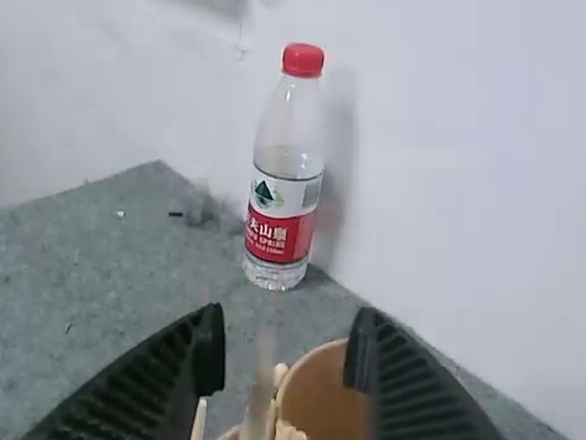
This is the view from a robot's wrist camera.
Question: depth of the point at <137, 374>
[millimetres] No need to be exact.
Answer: 97 mm

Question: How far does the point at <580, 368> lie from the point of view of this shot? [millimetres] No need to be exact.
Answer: 423 mm

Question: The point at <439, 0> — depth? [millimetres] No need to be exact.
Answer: 398 mm

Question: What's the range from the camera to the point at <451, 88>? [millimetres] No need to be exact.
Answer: 414 mm

